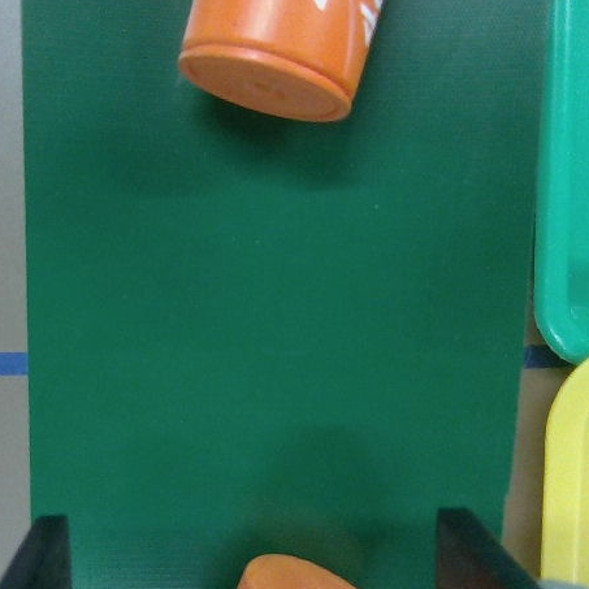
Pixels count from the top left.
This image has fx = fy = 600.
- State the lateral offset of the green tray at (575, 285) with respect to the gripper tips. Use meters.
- From here, 0.139 m to the right.
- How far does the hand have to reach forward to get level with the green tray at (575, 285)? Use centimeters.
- About 9.0 cm.
